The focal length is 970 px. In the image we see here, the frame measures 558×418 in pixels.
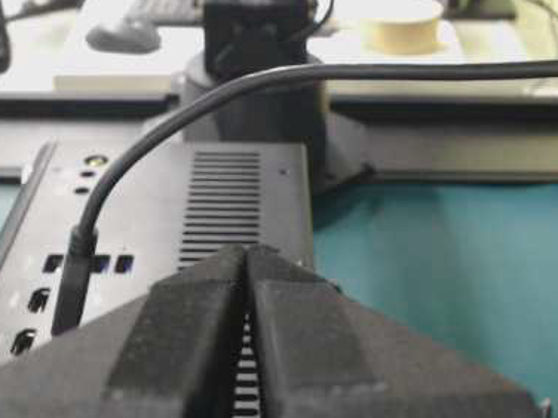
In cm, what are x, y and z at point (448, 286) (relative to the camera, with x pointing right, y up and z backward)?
(10.9, -5.0, -61.8)

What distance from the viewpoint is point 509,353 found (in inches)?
21.94

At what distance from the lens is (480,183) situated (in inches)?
29.49

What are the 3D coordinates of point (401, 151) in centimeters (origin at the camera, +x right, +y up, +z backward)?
(10.0, 4.7, -79.3)

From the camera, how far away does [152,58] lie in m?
1.01

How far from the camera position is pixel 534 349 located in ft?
1.85

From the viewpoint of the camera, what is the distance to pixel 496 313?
593 millimetres

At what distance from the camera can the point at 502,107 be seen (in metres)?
0.85

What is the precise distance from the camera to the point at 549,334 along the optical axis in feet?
1.89

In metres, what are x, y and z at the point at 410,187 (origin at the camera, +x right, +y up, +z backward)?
(0.100, 0.016, -0.737)

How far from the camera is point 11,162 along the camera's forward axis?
78.0 centimetres

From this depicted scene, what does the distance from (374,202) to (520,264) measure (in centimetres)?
12.2

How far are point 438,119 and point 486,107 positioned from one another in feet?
0.14

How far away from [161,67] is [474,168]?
1.221 feet

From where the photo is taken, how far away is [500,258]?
25.54 inches

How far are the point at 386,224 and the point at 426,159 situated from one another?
116mm
